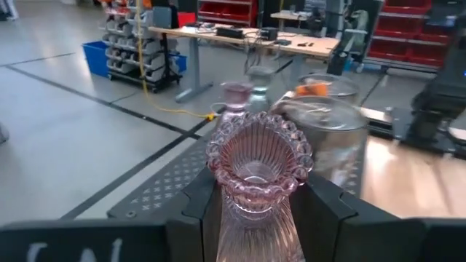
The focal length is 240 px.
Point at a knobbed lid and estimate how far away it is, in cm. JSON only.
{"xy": [324, 113], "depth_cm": 21.7}
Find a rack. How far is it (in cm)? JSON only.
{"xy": [119, 25], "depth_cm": 269.0}
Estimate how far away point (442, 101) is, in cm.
51.8
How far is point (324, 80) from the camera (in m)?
0.28
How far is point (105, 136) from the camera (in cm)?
206.1
